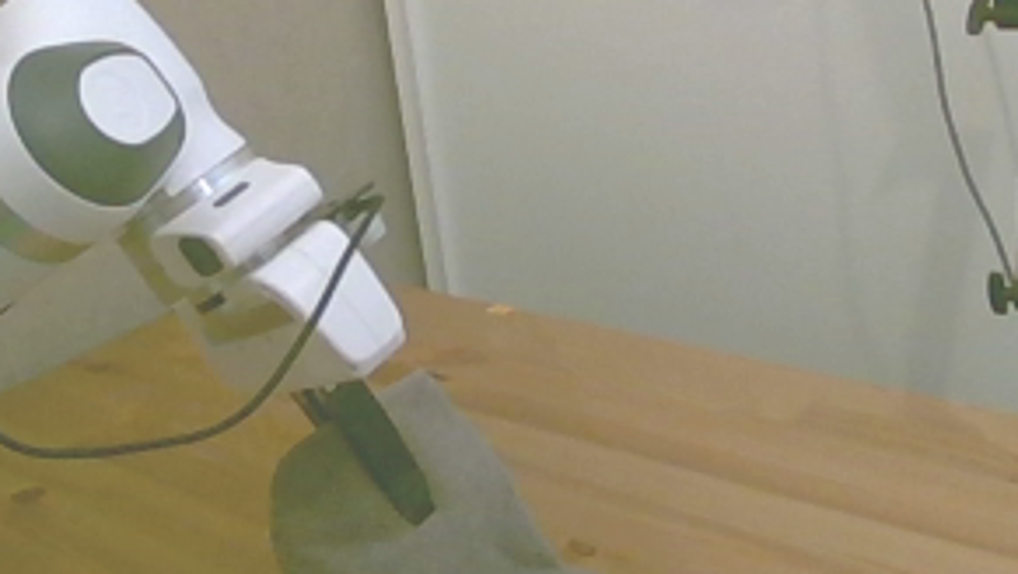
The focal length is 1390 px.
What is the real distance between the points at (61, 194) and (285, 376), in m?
0.188
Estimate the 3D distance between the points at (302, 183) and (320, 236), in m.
0.028
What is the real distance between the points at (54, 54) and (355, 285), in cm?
17.9
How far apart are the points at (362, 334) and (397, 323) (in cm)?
2.0
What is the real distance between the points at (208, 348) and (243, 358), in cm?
4.4
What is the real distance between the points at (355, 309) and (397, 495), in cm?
14.0
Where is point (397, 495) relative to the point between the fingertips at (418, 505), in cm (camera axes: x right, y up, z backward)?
-1.1, 1.0, 1.4
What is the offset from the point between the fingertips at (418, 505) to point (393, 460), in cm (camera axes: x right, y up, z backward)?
-1.3, 2.9, 1.4
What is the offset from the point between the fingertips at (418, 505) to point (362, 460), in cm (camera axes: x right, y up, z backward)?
-3.0, 2.8, 1.1
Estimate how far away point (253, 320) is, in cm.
74.4
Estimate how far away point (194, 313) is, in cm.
80.0
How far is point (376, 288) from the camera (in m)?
0.683
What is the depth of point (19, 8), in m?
0.699
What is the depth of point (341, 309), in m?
0.672
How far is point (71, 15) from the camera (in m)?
0.695
